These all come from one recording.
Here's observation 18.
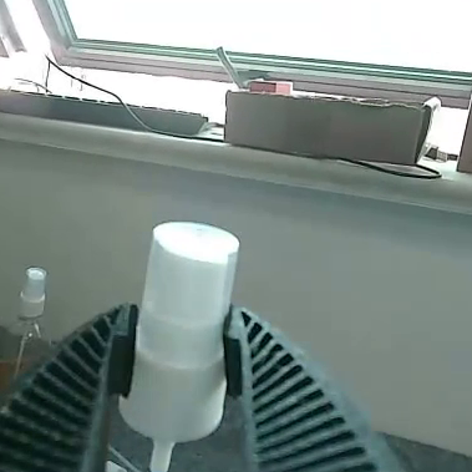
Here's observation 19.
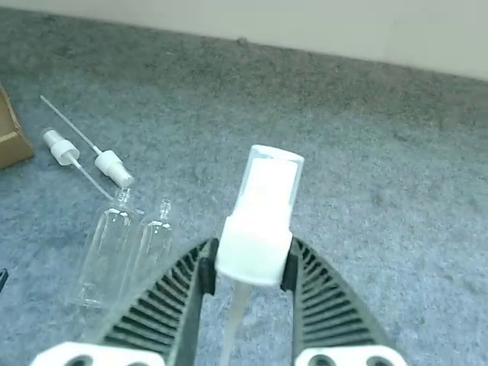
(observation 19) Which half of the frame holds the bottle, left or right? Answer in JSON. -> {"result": "left"}
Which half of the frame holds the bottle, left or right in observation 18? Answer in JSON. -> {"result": "left"}
